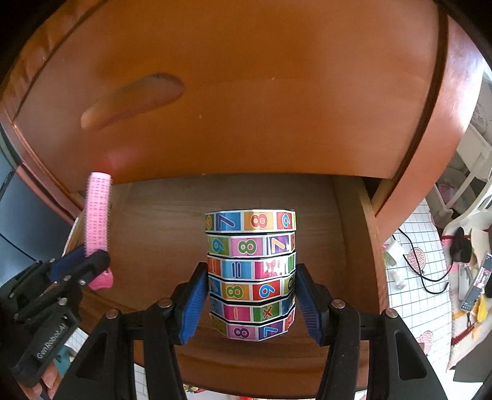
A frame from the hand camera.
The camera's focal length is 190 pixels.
In the real world, how wide is the colourful number-puzzle cylinder at (251, 271)?
Answer:
47 millimetres
I'd like the distance from the camera to the colourful number-puzzle cylinder at (251, 271).
Answer:
87 millimetres
